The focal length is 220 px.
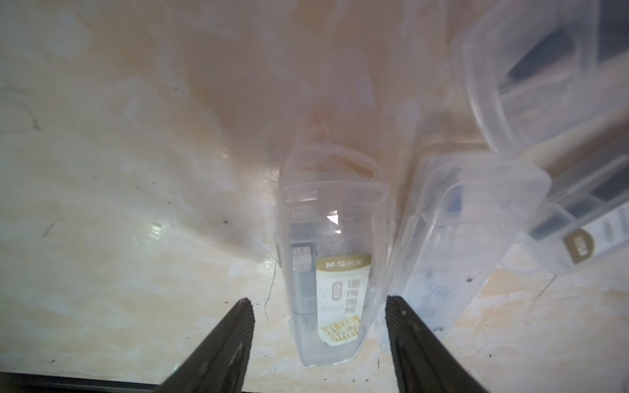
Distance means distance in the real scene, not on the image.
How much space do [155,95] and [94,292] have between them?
0.110 meters

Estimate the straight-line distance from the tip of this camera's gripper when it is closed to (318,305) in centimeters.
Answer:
0.6

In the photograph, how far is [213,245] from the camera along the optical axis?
0.101 metres

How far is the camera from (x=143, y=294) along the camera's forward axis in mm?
116

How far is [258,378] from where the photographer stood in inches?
7.64

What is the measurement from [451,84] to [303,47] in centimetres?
4.7

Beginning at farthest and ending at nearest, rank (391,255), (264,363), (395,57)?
(264,363)
(391,255)
(395,57)

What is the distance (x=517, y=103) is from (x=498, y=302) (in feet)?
0.498

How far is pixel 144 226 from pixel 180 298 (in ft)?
0.168

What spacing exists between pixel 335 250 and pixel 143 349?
0.528 feet

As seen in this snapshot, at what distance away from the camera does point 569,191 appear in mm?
88

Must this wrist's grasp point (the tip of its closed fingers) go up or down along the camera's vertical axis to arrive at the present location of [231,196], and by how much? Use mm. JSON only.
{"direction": "up", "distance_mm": 48}

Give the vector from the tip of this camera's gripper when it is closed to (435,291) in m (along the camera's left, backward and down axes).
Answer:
(-0.059, -0.014, -0.003)

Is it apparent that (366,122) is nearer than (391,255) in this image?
Yes

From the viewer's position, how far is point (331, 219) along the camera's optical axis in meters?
0.080

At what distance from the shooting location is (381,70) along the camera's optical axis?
0.066m

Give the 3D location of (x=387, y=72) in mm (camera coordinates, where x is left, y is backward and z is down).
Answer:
(-21, -67, -33)

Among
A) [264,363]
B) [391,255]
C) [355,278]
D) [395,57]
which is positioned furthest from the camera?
[264,363]

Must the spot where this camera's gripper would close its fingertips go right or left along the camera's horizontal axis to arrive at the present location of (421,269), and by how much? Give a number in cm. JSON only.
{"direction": "right", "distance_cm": 4.7}

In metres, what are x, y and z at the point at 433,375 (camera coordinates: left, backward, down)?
(-0.032, -0.060, 0.047)

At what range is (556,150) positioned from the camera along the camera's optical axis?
8.8 centimetres

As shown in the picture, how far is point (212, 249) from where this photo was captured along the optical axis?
102 mm

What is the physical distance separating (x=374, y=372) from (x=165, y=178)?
0.792 feet

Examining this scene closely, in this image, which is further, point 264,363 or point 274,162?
point 264,363

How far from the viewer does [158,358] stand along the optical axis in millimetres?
158

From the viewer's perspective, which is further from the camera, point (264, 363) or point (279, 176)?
point (264, 363)

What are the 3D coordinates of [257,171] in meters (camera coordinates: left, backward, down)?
(0.022, -0.081, -0.006)
